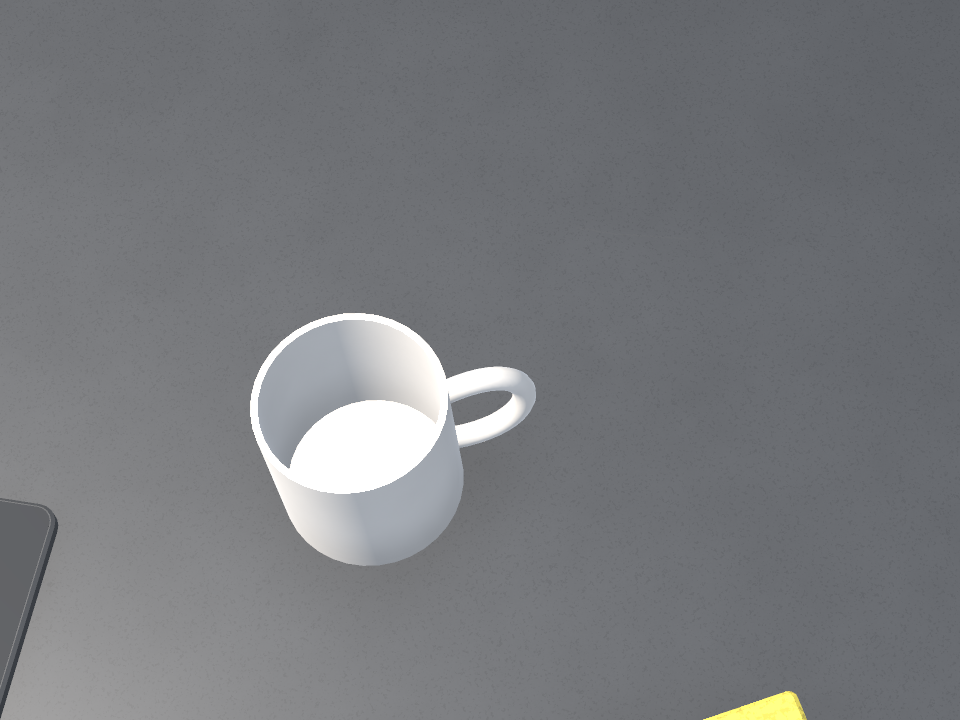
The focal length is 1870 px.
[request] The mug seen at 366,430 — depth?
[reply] The depth is 32.9 in.
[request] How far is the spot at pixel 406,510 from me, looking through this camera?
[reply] Depth: 30.3 in.
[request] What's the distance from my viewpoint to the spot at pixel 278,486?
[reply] Approximately 30.5 in.
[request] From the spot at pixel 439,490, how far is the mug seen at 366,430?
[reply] About 2.7 in, straight-line.
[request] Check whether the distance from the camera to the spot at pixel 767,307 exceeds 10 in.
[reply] yes
